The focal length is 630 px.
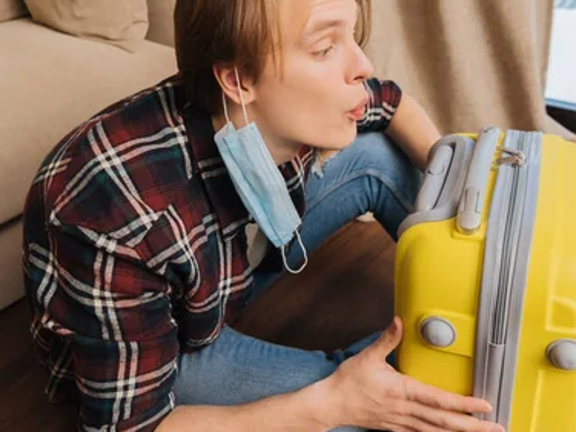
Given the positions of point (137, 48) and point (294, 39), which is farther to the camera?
point (137, 48)

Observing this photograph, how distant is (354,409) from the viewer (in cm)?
75

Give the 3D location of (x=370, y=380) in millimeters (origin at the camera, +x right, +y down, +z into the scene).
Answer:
(96, 190, 727)

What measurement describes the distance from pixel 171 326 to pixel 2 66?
0.90 meters

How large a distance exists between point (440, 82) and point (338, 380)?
1.00 meters

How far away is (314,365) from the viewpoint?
0.86m

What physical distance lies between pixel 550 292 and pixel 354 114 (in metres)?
0.32

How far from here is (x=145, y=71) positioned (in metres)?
1.45

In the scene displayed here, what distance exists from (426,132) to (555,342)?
52cm

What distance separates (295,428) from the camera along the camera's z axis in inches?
30.0

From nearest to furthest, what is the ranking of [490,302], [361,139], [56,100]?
[490,302]
[361,139]
[56,100]

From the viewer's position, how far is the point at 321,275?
1.37m

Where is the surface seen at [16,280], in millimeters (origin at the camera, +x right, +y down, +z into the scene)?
(-548, 130, 1321)

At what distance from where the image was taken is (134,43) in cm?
151

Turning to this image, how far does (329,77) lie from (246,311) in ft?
2.28

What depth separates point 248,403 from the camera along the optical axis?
0.81 meters

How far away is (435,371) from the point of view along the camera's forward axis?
0.70 m

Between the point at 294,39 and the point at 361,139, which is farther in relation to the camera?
the point at 361,139

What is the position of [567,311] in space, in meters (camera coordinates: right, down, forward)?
(0.27, 0.09, 0.60)

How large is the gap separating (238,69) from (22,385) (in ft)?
2.63

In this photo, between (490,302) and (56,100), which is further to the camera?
(56,100)

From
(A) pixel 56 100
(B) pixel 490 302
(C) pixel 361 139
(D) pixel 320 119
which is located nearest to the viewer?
(B) pixel 490 302

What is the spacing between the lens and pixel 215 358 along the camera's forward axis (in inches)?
34.1
